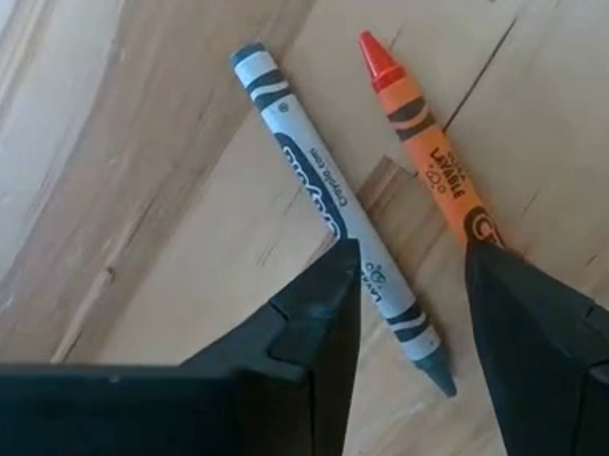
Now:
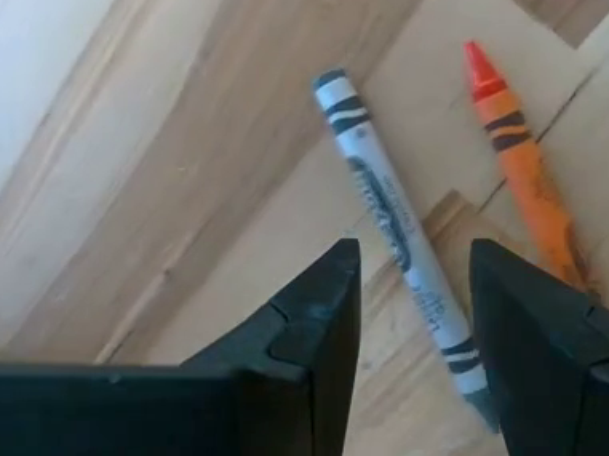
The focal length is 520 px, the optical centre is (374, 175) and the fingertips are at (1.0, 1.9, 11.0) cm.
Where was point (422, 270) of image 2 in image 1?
[360, 241]
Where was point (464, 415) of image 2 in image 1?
[417, 380]
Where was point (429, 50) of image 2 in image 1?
[347, 14]
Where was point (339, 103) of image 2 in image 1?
[259, 78]
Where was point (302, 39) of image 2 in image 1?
[217, 13]
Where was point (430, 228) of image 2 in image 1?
[365, 198]
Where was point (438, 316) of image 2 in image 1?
[379, 285]
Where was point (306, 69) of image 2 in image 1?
[224, 44]
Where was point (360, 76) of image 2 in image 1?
[280, 47]
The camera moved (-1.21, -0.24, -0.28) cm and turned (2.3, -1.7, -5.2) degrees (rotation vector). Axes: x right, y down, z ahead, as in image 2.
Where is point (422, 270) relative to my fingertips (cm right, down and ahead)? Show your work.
Same point in image 1: (360, 241)
Lens distortion: small
Without the rotation = (360, 241) rotated by (-2.3, 1.7, 5.2) degrees = (368, 261)
Parallax in x = 368 − 422 = -54 px
Pixels from centre = 368 − 374 = -6 px
Depth = (focal length × move right − pixels from centre × move ahead) / parallax = (520 × (-1.21) − (-6) × (-0.28)) / (-54) = (-629.2 − 1.68) / (-54) = -630.88 / (-54) = 11.7 cm
Right of the camera = (x − centre x) × depth / focal length = (422 − 374) × 11.7 / 520 = 1.1 cm
Down from the camera = (y − centre y) × depth / focal length = (270 − 175) × 11.7 / 520 = 2.1 cm
Offset = (right, down, depth) − fingertips = (1.1, 2.1, 11.7) − (1.0, 1.9, 11.0) = (0.1, 0.2, 0.7) cm
Would closing now pinch that exact spot? maybe
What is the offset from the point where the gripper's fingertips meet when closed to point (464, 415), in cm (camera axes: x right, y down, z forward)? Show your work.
Same point in image 1: (417, 380)
Lens distortion: small
Without the rotation = (417, 380) rotated by (-2.3, 1.7, 5.2) degrees = (413, 409)
Parallax in x = 413 − 464 = -51 px
Pixels from centre = 413 − 374 = 39 px
Depth = (focal length × move right − pixels from centre × move ahead) / parallax = (520 × (-1.21) − 39 × (-0.28)) / (-51) = (-629.2 − (-10.92)) / (-51) = -618.28 / (-51) = 12.1 cm
Right of the camera = (x − centre x) × depth / focal length = (464 − 374) × 12.1 / 520 = 2.1 cm
Down from the camera = (y − centre y) × depth / focal length = (415 − 175) × 12.1 / 520 = 5.6 cm
Offset = (right, down, depth) − fingertips = (2.1, 5.6, 12.1) − (1.0, 1.9, 11.0) = (1.1, 3.7, 1.1) cm
Would closing now pinch that exact spot? no
